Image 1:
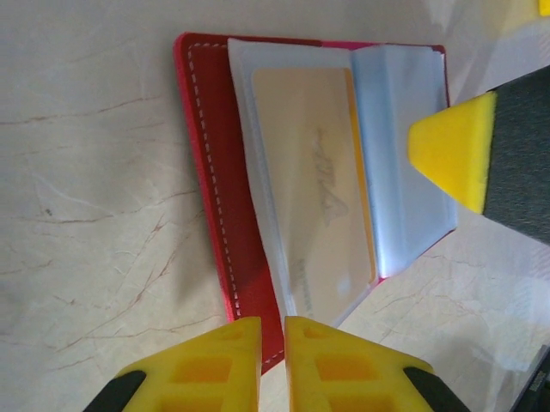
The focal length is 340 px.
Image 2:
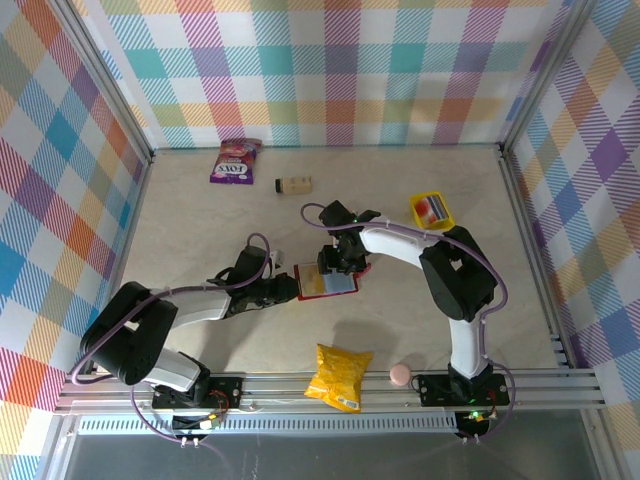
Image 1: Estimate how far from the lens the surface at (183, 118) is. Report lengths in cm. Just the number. 9.2
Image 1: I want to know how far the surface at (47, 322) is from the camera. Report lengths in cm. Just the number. 7.4
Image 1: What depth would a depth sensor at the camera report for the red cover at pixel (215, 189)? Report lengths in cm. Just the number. 9.3
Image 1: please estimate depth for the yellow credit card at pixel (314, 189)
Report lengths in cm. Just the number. 10.7
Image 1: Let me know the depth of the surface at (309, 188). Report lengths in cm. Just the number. 10.5
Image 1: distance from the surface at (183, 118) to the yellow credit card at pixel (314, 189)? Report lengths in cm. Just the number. 4.4
